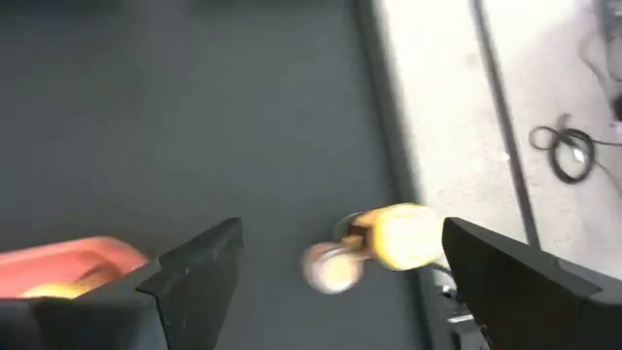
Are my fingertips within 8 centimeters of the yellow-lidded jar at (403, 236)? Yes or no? No
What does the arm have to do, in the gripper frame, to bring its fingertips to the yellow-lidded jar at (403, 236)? Right 6.1 centimeters, down 7.5 centimeters, forward 11.8 centimeters
